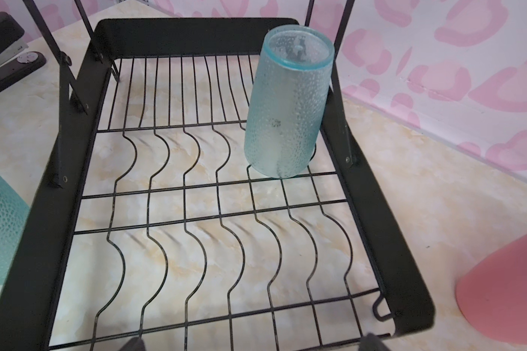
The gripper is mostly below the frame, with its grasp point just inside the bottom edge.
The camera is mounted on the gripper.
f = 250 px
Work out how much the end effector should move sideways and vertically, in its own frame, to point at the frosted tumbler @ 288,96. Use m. You'd move 0.034 metres to the right and 0.070 metres up.
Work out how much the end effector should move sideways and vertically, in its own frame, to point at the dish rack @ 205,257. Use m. To center the dish rack @ 205,257 on the tool axis, the gripper moves 0.038 metres to the left and 0.056 metres down.
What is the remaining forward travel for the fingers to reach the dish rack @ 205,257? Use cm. Still 12.6 centimetres.
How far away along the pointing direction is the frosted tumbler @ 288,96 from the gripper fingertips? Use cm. About 16.1 centimetres, forward only.
